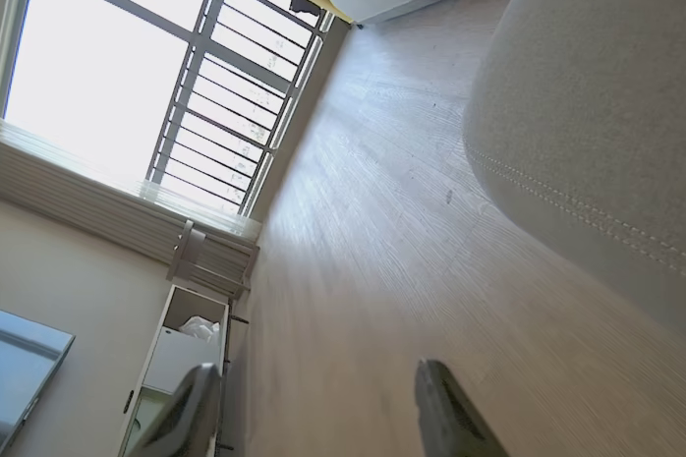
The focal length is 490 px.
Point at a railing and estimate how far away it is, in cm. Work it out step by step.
Position in the image: (256, 44)
Edge pixels: (185, 56), (297, 98)
Apparent span = √((297 − 185)² + (98 − 56)²) = 120 px
Actual span ≈ 78.0 cm
Distance from the camera = focal length × actual span / apparent span = 490 × 78.0 / 120 = 318.5 cm
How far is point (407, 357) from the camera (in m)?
1.047
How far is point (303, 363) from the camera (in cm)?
168.6
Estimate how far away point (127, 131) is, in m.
3.385
